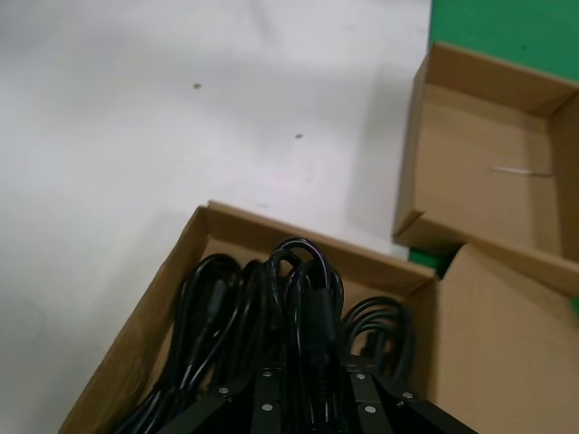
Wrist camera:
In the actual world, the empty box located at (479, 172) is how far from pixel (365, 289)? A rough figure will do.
20 centimetres
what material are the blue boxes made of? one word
Cardboard (brown, not blue)
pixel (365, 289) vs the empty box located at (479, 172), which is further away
the empty box located at (479, 172)
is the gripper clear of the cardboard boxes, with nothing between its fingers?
No, it's holding a black cable
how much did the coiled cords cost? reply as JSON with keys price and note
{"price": null, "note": "can't tell the price from a photo"}
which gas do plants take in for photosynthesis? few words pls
Carbon dioxide
